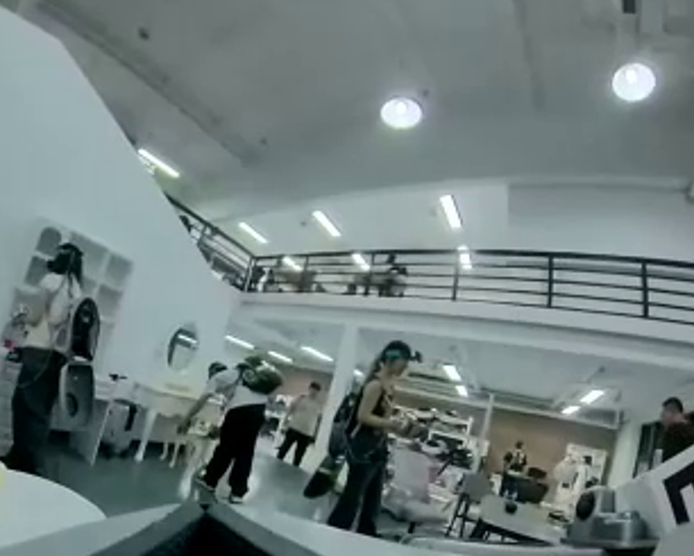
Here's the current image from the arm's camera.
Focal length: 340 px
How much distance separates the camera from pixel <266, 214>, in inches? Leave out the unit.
288.0

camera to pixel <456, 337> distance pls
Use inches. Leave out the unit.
191.9

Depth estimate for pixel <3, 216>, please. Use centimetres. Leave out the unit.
172.9

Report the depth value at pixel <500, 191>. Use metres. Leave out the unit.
6.815

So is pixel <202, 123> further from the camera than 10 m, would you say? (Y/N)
N.

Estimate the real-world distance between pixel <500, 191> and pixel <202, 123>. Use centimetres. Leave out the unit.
565.0

